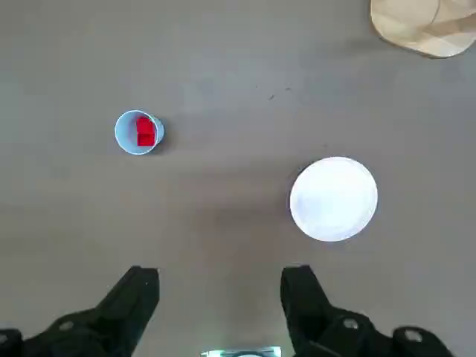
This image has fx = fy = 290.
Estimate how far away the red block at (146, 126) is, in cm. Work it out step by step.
Actual span ≈ 5.7 cm
Edges: (146, 116), (146, 146)
Span in the image = 146 − 116 = 30 px
Distance = focal length × actual span ÷ span in the image = 290 × 5.7 ÷ 30 = 55.1 cm
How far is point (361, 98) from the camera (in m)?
0.573
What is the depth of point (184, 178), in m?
0.602
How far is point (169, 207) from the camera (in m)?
0.616
